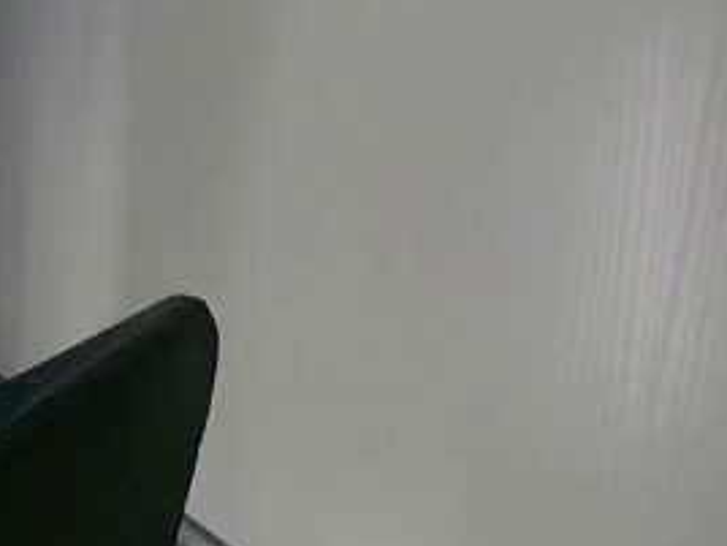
depth diff the surface at (288, 490) - the surface at (524, 107): 133 mm
est. distance the surface at (524, 107) to the surface at (402, 313): 103 mm
the surface at (77, 199) to the surface at (402, 313) depth separation: 200 mm
depth to the surface at (454, 484): 416 mm
